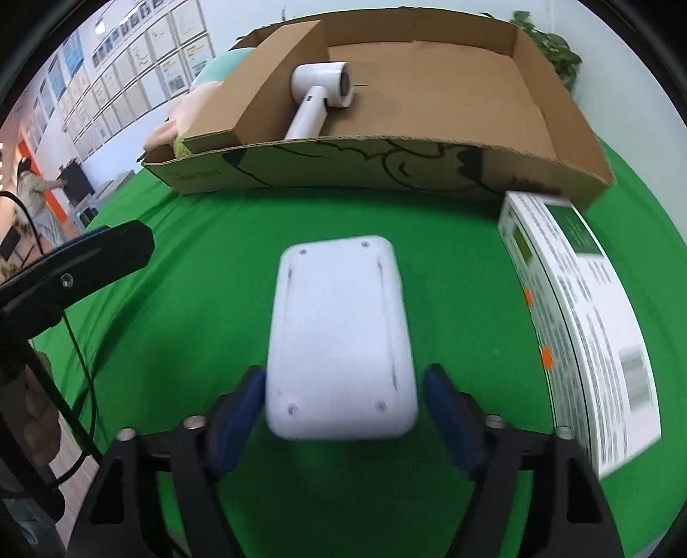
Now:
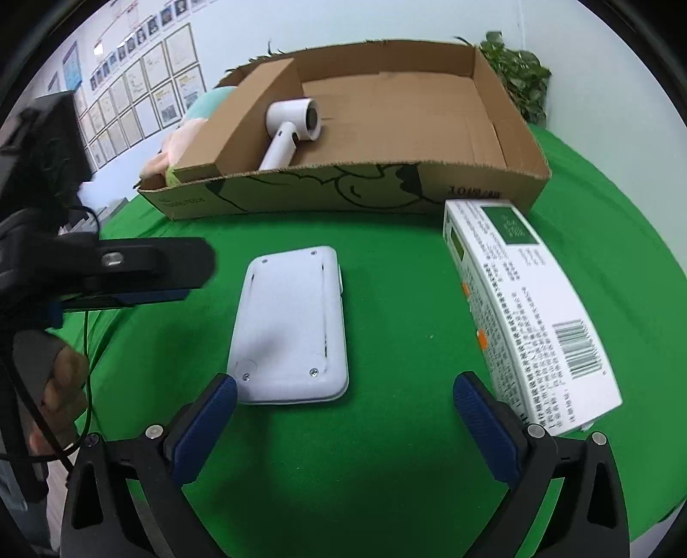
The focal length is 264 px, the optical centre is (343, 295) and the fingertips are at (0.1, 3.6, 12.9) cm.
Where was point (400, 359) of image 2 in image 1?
[465, 385]
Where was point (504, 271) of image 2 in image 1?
[578, 287]
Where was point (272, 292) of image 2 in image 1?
[318, 294]
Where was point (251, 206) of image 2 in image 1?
[277, 179]
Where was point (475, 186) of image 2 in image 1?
[538, 180]
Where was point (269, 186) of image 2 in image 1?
[301, 158]
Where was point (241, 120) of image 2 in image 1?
[264, 83]
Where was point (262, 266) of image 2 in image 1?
[300, 258]
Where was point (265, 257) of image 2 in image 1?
[304, 246]
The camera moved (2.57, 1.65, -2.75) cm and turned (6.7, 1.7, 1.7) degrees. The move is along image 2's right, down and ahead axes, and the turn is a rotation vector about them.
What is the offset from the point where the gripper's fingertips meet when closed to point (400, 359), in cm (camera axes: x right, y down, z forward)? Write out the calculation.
Same point in image 1: (465, 385)
Lens distortion: too large to triangulate
Depth by eye ≈ 13.7 cm
Right of the camera ≈ 3.1 cm
Down from the camera ≈ 3.4 cm
Offset = (right, down, depth) − fingertips = (3.1, 3.4, 13.7) − (0.1, 3.6, 12.9) = (3.0, -0.2, 0.8) cm
Between the fingers? maybe
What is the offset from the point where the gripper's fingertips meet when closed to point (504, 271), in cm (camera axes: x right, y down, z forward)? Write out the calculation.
Same point in image 1: (578, 287)
Lens distortion: too large to triangulate
Depth by eye ≈ 12.0 cm
Right of the camera ≈ 8.5 cm
Down from the camera ≈ -1.3 cm
Offset = (right, down, depth) − fingertips = (8.5, -1.3, 12.0) − (0.1, 3.6, 12.9) = (8.4, -4.9, -0.9) cm
Between the fingers? no
